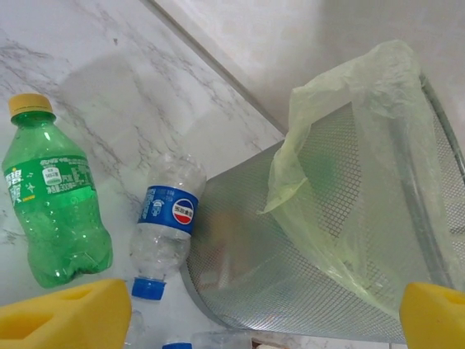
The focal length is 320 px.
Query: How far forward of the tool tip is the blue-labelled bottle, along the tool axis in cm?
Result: ~20.3cm.
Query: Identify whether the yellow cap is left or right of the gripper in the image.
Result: Left.
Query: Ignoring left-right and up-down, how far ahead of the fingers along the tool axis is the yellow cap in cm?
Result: ~19.7cm.
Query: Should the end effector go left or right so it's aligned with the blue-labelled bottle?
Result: Left.
